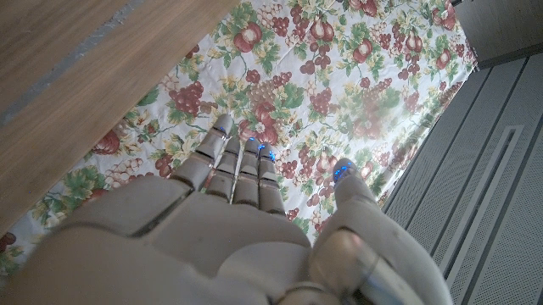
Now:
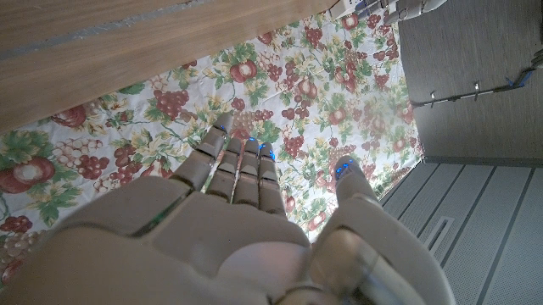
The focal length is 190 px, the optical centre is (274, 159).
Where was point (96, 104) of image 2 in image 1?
[123, 125]
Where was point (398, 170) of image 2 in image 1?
[447, 90]
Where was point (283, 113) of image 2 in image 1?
[302, 69]
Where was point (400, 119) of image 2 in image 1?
[439, 28]
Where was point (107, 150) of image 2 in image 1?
[148, 165]
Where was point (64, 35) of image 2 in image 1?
[66, 57]
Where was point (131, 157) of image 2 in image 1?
[170, 164]
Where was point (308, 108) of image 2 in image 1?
[327, 53]
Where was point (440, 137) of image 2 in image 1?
[489, 34]
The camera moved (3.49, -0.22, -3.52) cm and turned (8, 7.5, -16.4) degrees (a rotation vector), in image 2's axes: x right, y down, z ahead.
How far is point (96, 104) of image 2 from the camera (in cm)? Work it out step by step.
Match in image 1: (123, 125)
Lens distortion: small
Corrected for the turn = (123, 125) rotated by (-8, -7.5, 16.4) degrees = (98, 101)
Disparity in y = 101 - 104 = -3 px, too small to triangulate
Depth by eye ≈ 47.3 cm
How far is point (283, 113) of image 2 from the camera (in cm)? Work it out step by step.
Match in image 1: (302, 69)
Lens distortion: small, but non-square pixels can throw off triangulation
Depth by eye ≈ 69.9 cm
